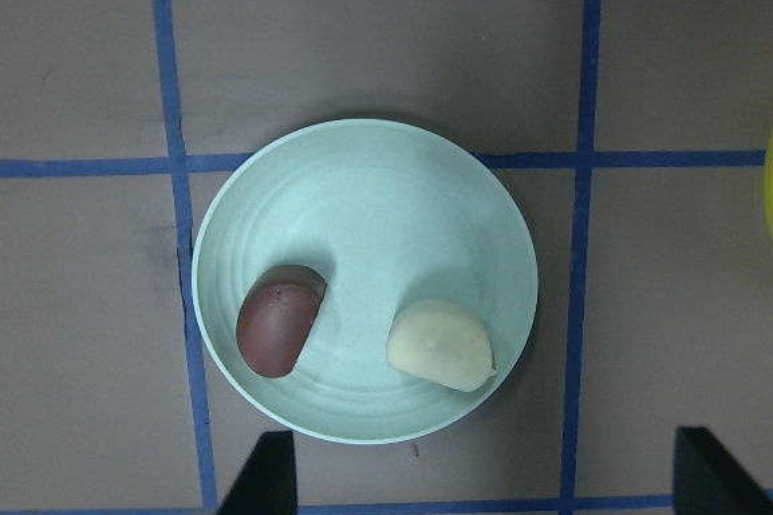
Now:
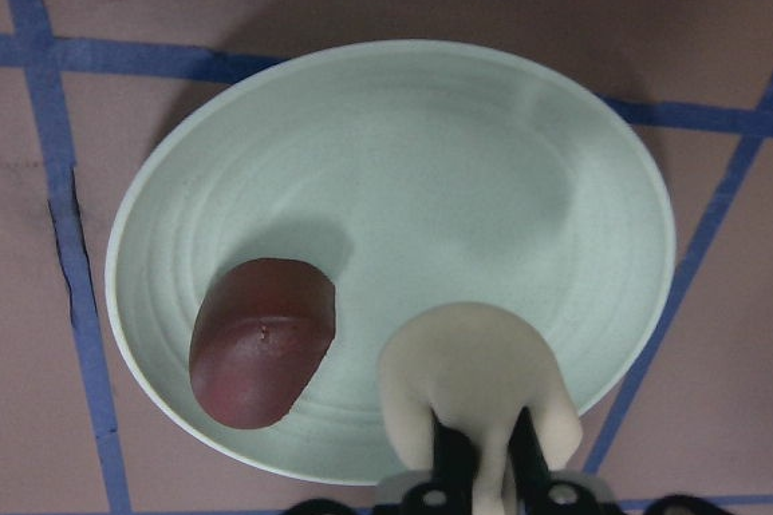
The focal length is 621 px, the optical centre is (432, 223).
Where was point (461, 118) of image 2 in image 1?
[391, 173]
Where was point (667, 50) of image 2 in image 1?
[503, 121]
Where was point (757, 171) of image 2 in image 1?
[594, 190]
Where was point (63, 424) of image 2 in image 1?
[175, 417]
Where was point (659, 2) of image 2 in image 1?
[489, 96]
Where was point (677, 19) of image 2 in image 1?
[502, 104]
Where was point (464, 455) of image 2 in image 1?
on the gripper
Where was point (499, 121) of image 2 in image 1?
[412, 171]
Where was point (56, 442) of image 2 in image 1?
[170, 433]
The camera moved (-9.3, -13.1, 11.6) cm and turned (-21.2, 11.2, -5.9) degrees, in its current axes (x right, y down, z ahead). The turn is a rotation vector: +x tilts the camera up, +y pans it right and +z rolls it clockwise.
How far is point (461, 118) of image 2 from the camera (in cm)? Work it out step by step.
In image 1: (391, 173)
Lens distortion: small
Without the rotation = (391, 173) rotated by (21.2, -11.2, 5.9) degrees = (272, -96)
Disparity in y = -96 − 118 = -214 px
Pixels from centre = -96 − 223 = -319 px
Depth = (focal length × move down − pixels from centre × move ahead) ÷ disparity = (621 × (-13.1) − (-319) × 11.6) ÷ (-214) = (-8135.1 − (-3700.4)) ÷ (-214) = -4434.7 ÷ (-214) = 20.7 cm
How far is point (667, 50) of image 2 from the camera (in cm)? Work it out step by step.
In image 1: (503, 121)
Lens distortion: small
Without the rotation = (503, 121) rotated by (21.2, -11.2, 5.9) degrees = (406, -139)
Disparity in x = 406 − 667 = -261 px
Pixels from centre = 406 − 432 = -26 px
Depth = (focal length × move right − pixels from centre × move ahead) ÷ disparity = (621 × (-9.3) − (-26) × 11.6) ÷ (-261) = (-5775.3 − (-301.6)) ÷ (-261) = -5473.7 ÷ (-261) = 21.0 cm
